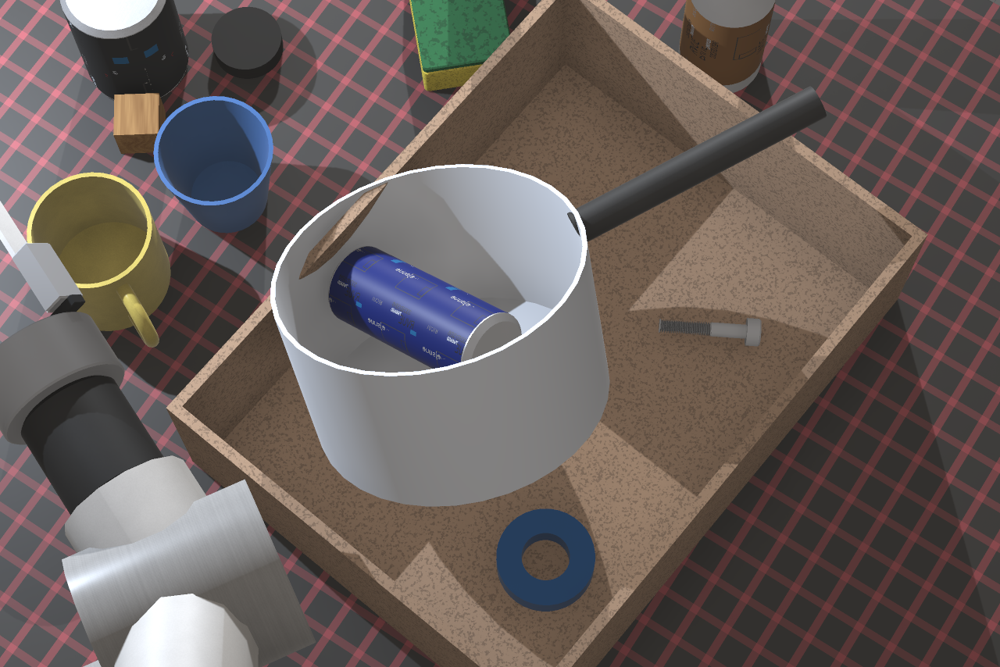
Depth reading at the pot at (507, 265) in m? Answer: 1.48 m from the camera.
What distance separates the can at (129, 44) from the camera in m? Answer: It's 1.50 m away.
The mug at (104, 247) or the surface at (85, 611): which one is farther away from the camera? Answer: The mug at (104, 247) is more distant.
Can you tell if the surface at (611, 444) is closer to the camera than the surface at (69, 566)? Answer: nope
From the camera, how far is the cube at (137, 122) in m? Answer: About 1.55 m from the camera.
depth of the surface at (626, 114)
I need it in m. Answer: Roughly 1.58 m from the viewpoint.
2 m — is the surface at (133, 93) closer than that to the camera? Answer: yep
